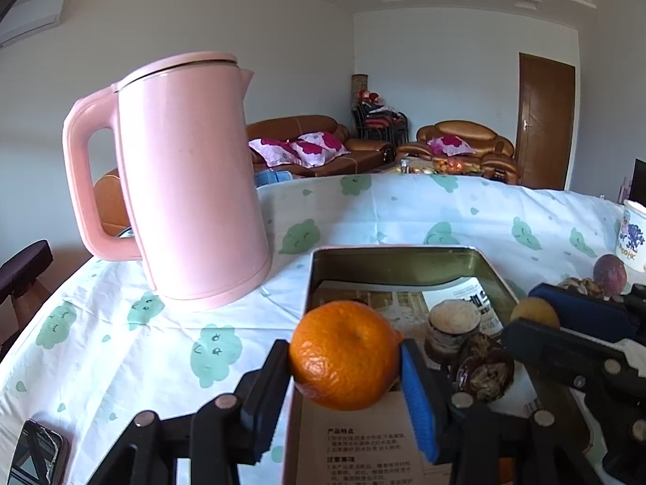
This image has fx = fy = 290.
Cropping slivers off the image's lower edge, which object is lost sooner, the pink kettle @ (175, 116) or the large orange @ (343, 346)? the large orange
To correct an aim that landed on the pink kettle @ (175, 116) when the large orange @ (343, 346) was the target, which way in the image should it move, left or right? right
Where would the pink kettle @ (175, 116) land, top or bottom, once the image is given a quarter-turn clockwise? top
